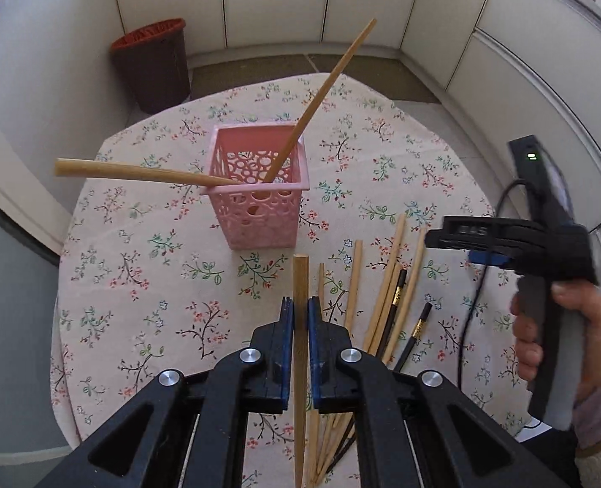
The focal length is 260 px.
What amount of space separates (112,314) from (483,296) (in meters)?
0.425

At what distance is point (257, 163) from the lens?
0.773 feet

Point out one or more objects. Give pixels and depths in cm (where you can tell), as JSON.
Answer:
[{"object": "black cable", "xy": [466, 324]}, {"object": "floral tablecloth", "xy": [142, 303], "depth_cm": 22.7}, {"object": "pink perforated basket", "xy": [261, 215], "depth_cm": 20.6}, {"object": "wooden chopstick", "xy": [301, 274], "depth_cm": 11.0}]

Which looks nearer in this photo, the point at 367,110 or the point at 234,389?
the point at 234,389

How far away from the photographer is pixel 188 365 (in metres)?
0.207

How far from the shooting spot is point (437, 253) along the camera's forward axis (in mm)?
274

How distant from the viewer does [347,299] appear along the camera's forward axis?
0.809 feet

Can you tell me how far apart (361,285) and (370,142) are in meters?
0.213

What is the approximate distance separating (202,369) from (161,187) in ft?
0.725

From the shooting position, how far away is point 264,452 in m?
0.177

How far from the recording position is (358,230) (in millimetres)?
280

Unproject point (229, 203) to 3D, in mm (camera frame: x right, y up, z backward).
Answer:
(-53, 30, -189)

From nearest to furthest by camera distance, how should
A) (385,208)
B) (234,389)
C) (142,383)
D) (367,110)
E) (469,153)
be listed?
(234,389)
(142,383)
(385,208)
(367,110)
(469,153)

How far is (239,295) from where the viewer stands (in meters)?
0.241

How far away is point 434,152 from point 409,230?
164 mm

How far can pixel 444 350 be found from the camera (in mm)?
226

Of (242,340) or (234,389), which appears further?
(242,340)

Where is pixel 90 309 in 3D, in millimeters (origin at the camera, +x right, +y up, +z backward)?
(-237, -74, -215)
